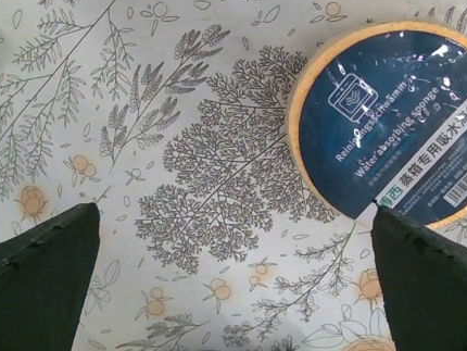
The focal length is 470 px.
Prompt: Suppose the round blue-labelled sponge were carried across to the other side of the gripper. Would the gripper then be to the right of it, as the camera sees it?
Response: yes

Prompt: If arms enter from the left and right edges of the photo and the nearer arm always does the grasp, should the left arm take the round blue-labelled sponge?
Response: no

